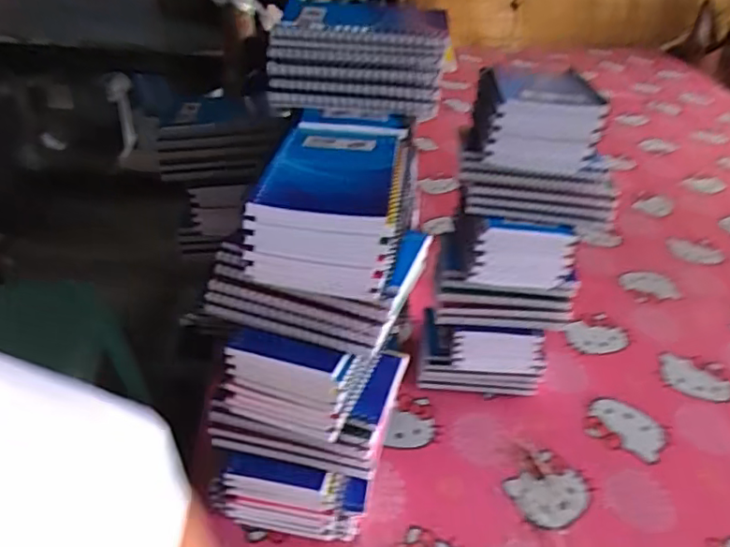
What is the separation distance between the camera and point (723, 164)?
47.38 inches

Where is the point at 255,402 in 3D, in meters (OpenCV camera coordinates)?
(-0.079, 0.093, 0.428)

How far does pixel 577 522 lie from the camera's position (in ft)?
1.847

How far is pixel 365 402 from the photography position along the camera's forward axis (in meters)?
0.457

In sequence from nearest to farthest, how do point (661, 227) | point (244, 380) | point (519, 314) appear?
point (244, 380), point (519, 314), point (661, 227)

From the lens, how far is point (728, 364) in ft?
2.416

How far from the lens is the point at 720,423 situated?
0.665 meters

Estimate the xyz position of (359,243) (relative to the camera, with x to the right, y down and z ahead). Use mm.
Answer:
(-3, -18, 346)

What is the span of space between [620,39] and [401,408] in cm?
176.9

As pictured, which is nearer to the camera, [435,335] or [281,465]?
[281,465]

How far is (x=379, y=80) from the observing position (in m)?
0.444

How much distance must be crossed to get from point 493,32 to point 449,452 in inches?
66.85

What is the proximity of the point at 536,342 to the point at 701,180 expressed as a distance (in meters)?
0.775

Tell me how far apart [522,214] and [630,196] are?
2.047 ft

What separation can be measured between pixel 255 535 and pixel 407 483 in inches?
6.06

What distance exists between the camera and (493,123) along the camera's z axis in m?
0.489

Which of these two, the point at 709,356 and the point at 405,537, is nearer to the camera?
the point at 405,537

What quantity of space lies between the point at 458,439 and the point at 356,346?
0.282 meters

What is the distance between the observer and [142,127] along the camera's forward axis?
8.766 feet

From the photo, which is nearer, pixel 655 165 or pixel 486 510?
pixel 486 510

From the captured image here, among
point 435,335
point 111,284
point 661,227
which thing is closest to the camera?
point 435,335

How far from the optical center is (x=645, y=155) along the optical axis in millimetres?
1240

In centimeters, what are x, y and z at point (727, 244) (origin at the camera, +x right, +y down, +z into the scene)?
(59.6, -4.7, 97.4)
